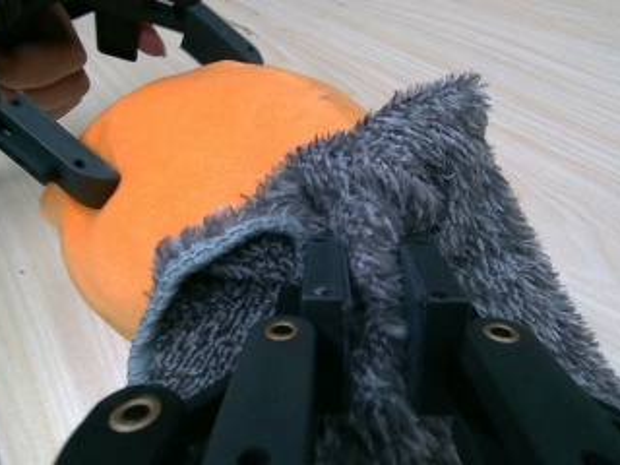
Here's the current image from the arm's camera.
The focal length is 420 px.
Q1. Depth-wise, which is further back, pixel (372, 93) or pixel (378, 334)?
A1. pixel (372, 93)

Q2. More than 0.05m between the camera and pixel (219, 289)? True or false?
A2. true

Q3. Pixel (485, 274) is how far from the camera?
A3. 0.108m

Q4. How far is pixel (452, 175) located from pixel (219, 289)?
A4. 0.063m

